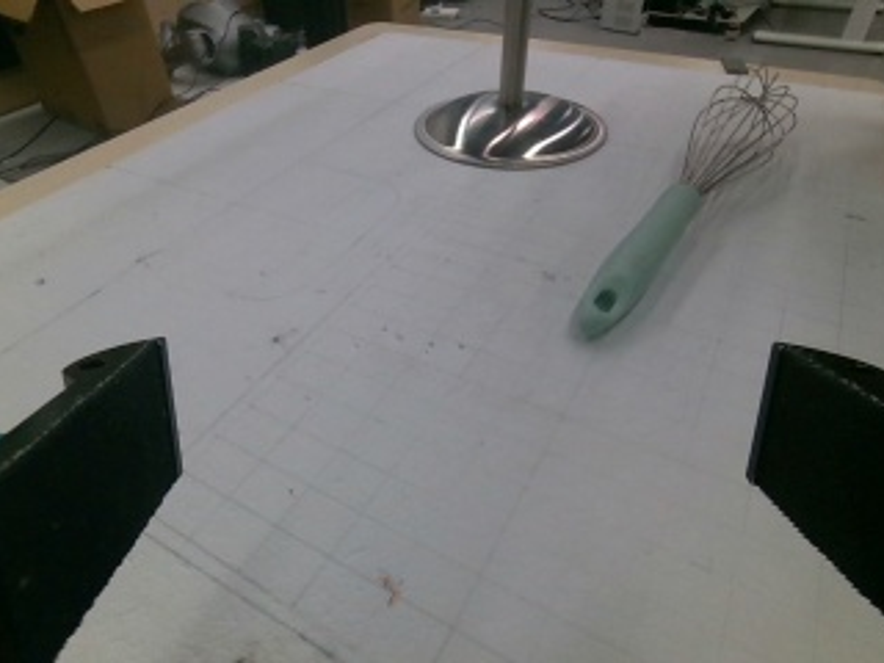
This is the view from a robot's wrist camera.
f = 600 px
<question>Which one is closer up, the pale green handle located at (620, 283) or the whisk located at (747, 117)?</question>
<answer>The pale green handle.</answer>
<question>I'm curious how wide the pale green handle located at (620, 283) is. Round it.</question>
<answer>I'd estimate 2 centimetres.</answer>
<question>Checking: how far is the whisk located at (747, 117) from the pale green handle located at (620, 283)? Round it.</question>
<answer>I'd say 30 centimetres.</answer>
